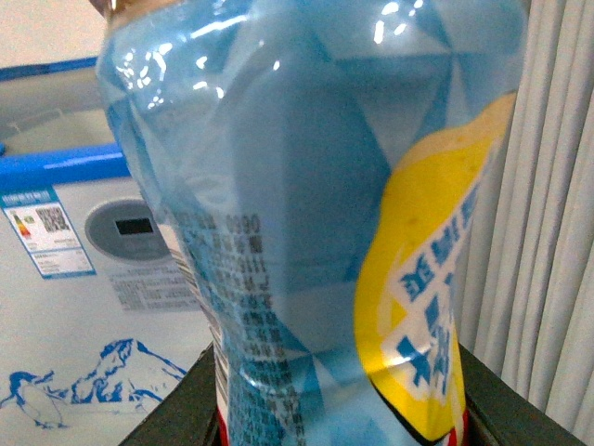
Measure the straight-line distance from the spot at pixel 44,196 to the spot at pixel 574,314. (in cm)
55.4 cm
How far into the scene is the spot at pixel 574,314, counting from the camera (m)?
0.406 m
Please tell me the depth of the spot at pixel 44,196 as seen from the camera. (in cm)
32.8 cm
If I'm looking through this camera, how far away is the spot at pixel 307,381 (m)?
0.062 m
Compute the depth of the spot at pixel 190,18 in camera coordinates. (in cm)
5.3 cm
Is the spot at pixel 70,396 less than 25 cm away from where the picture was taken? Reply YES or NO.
NO
